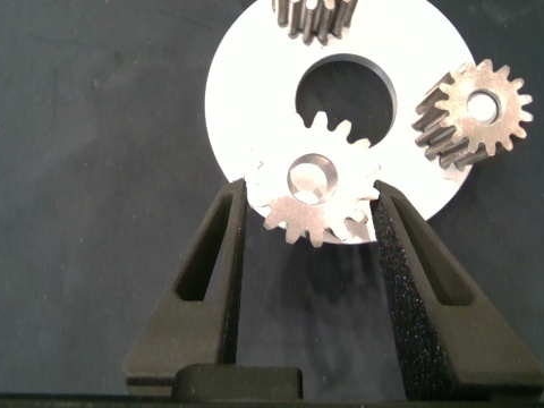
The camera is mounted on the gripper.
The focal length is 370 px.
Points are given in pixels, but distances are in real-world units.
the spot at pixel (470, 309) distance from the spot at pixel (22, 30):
9in
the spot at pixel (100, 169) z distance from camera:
7in
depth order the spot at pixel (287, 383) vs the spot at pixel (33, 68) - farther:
The spot at pixel (33, 68)
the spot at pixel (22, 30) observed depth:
8in
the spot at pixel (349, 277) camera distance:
7in
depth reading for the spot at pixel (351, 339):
7in
